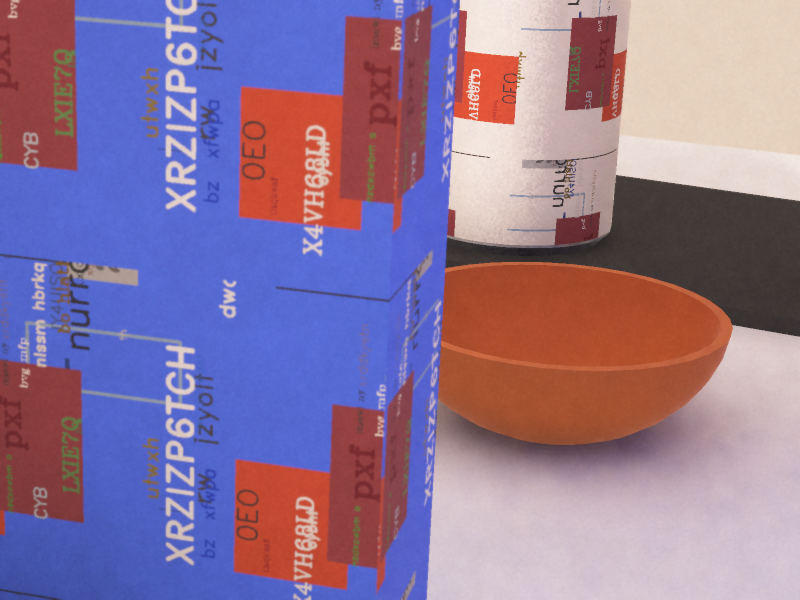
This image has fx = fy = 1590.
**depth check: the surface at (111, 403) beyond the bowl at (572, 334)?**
No.

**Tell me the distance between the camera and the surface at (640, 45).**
109.7 in.

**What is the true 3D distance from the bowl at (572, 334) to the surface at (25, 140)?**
10.4 in.

